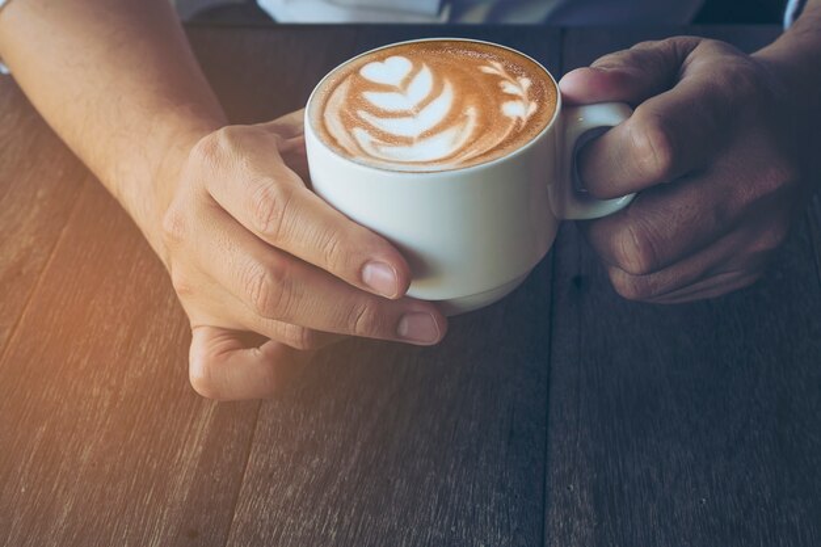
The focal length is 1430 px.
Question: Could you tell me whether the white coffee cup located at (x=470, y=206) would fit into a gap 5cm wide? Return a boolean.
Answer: False

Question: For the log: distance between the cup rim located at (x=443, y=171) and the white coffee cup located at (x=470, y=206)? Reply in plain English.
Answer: Straight line: 1.8cm.

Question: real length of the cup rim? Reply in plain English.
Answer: I make the cup rim about 9.0cm.

